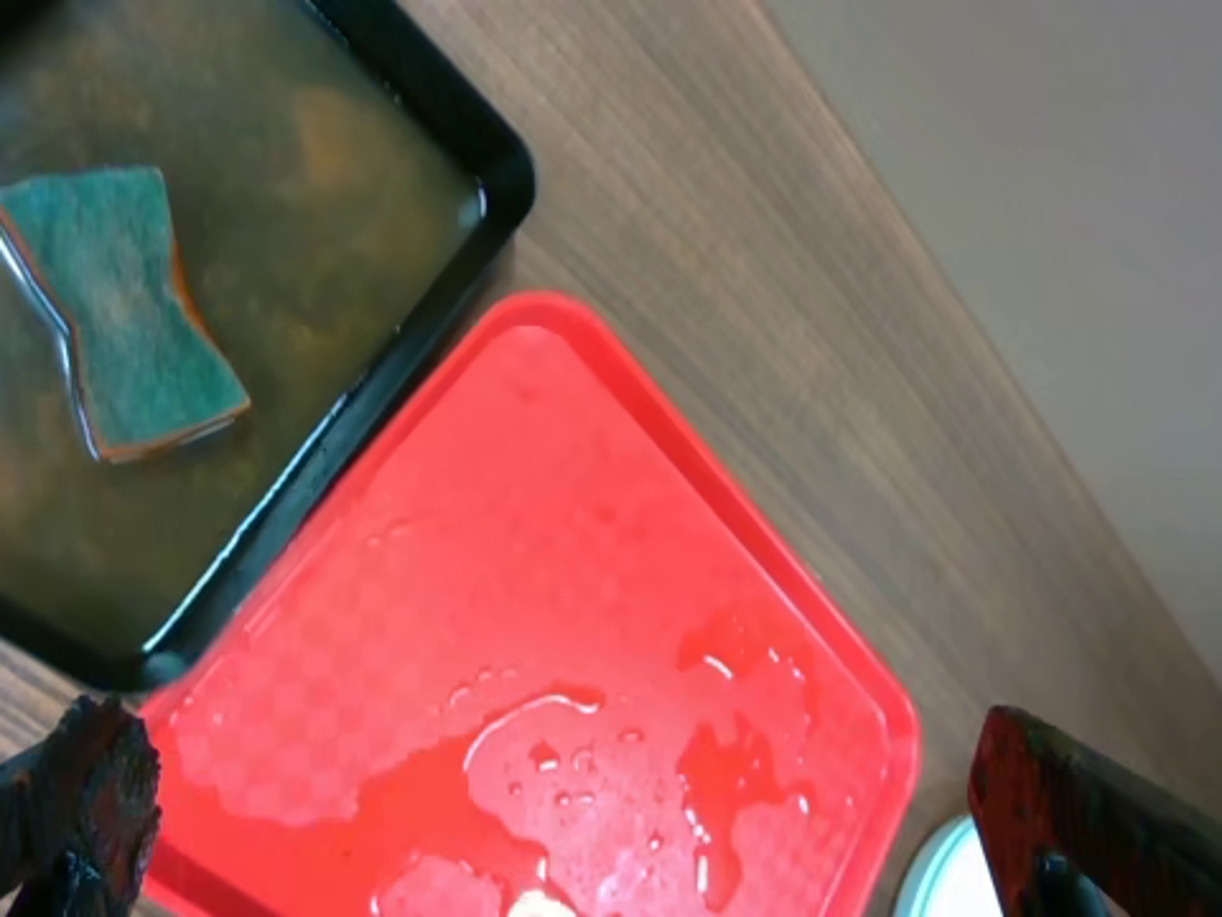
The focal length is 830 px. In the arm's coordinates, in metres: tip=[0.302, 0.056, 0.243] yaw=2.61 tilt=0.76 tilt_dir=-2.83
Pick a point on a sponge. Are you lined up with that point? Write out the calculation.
Sponge: pixel (123, 312)
Going straight down, the gripper lands at: (190, 595)
Gap right in the image ≈ -0.029 m
Gap up in the image ≈ 0.098 m
Image right, in the arm's axes = (cos(yaw), sin(yaw)) = (cos(2.61), sin(2.61)) = (-0.862, 0.507)
Image up, in the arm's axes = (-sin(yaw), cos(yaw)) = (-0.507, -0.862)
Move = gap right * image right + gap up * image up = -0.029 * (-0.862, 0.507) + 0.098 * (-0.507, -0.862) = (-0.025, -0.099) m
Target = tip + move = (0.302, 0.056) + (-0.025, -0.099) = (0.277, -0.043) m
Distance to move = sqrt((-0.025)^2 + (-0.099)^2) = 0.102 m
Lined up (within 0.02 m)? 0.102 >= 0.02, so no
